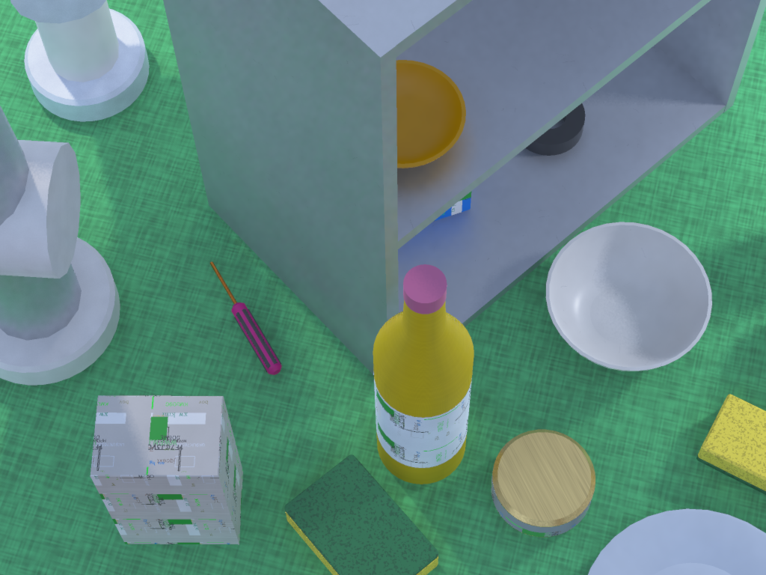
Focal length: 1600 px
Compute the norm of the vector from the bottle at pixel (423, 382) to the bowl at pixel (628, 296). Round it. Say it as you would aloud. Thirty-two centimetres
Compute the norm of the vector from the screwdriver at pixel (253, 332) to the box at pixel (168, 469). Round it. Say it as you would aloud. Twenty-four centimetres
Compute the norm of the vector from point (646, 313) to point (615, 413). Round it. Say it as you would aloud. Ten centimetres
